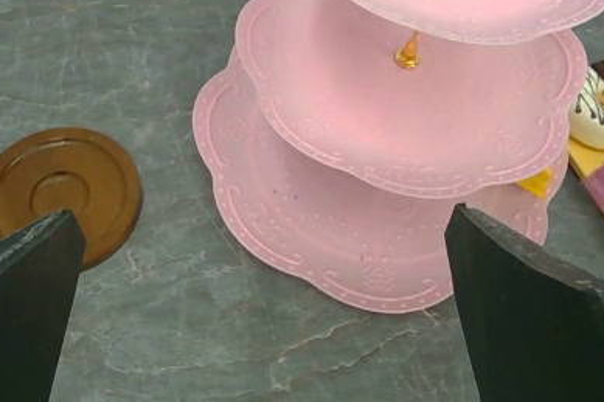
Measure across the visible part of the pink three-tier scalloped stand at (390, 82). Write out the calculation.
Real size ~ 19.4 cm
Endpoints: (237, 33), (567, 139)
Size in the image = sqrt((567 - 237)**2 + (139 - 33)**2) = 347 px
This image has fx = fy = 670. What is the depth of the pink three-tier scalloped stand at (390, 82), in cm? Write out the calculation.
Depth = focal length * real size / size in the image = 670 * 19.4 / 347 = 37.5 cm
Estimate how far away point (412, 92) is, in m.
0.394
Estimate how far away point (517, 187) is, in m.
0.468
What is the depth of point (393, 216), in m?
0.457
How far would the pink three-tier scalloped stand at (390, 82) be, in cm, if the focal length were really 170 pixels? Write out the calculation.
Depth = focal length * real size / size in the image = 170 * 19.4 / 347 = 9.5 cm
